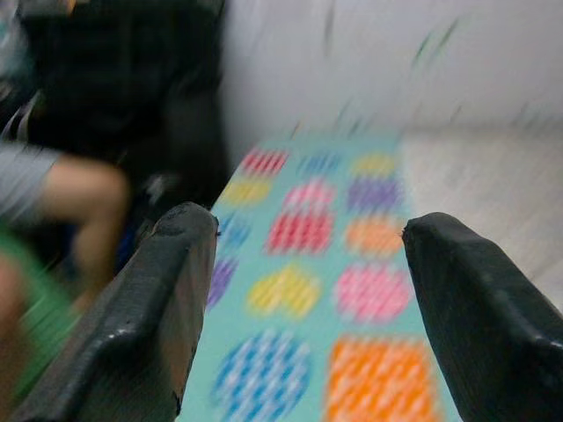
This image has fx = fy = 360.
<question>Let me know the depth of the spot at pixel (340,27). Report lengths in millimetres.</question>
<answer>1097 mm.</answer>
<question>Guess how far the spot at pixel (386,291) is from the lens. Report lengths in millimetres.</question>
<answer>600 mm.</answer>
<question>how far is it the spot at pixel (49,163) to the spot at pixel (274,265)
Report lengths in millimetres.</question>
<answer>590 mm.</answer>
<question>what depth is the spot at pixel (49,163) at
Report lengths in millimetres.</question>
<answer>844 mm.</answer>
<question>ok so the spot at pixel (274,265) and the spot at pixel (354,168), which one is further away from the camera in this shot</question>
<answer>The spot at pixel (354,168).</answer>
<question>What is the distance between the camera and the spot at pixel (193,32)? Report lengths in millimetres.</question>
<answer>903 mm.</answer>
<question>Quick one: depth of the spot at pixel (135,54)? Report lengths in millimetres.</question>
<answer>870 mm.</answer>
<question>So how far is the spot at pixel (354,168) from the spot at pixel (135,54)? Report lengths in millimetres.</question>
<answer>627 mm.</answer>
